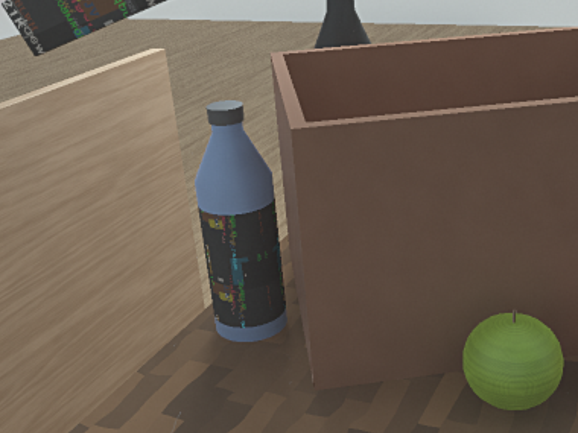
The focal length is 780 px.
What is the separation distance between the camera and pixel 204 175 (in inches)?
25.89

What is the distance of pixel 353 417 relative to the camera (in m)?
0.593

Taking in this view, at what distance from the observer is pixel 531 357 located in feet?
1.786

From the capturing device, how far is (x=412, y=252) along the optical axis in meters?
0.586

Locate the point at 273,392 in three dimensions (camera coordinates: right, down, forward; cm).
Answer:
(-1.3, 14.3, 63.2)

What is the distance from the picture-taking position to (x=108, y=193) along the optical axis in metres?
1.063

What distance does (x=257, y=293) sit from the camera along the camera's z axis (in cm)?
68.8

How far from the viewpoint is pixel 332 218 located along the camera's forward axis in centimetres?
57.0

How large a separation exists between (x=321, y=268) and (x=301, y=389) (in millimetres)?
112

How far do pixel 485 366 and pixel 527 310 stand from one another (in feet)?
0.278

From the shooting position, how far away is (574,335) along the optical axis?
628 millimetres

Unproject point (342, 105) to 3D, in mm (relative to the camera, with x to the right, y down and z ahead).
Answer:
(55, -113, 794)

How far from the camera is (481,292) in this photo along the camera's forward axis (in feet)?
1.984

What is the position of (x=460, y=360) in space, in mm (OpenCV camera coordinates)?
(140, 118, 629)
